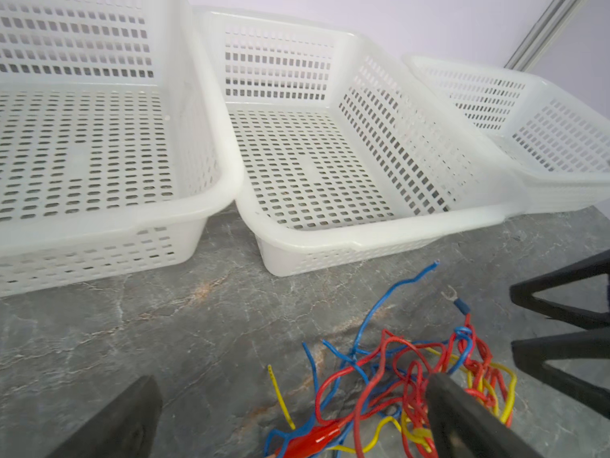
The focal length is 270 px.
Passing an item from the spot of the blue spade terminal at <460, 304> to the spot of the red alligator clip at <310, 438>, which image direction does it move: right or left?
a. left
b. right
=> a
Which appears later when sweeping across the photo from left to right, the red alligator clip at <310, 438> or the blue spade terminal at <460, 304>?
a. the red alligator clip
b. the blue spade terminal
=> b
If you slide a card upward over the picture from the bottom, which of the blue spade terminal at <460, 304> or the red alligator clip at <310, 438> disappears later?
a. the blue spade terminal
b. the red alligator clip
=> a
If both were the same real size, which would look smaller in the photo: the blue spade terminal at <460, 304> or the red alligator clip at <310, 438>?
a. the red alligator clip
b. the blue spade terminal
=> b
